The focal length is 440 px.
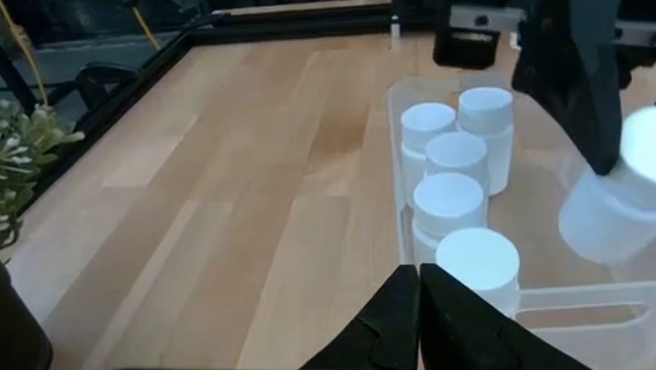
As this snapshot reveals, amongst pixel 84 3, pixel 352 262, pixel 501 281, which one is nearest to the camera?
pixel 501 281

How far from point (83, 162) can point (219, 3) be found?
2139 mm

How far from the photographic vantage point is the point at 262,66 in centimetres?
59.3

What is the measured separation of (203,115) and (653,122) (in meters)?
0.44

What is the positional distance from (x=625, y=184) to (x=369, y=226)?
0.19 metres

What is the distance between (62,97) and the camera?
289.1 cm

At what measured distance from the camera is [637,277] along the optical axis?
9.74 inches

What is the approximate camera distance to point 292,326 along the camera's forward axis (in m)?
0.26

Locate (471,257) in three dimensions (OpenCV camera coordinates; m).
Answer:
(0.064, 0.032, 0.187)

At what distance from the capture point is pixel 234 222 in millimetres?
347

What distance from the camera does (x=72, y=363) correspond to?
0.866 feet

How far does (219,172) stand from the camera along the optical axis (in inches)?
15.97

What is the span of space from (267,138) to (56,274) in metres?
0.21

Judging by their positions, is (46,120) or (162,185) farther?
(162,185)

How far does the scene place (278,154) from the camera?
41.6cm

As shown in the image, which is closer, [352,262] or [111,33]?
[352,262]

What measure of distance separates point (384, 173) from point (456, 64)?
5.80 inches

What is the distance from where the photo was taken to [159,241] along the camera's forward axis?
341mm

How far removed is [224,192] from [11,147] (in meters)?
0.20

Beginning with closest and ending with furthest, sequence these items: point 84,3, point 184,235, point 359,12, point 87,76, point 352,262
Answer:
point 352,262, point 184,235, point 87,76, point 359,12, point 84,3

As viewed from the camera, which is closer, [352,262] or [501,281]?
[501,281]

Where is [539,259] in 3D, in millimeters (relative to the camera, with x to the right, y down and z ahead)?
(137, 48, 269)

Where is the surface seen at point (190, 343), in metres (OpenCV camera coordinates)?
(-0.081, 0.095, 0.262)
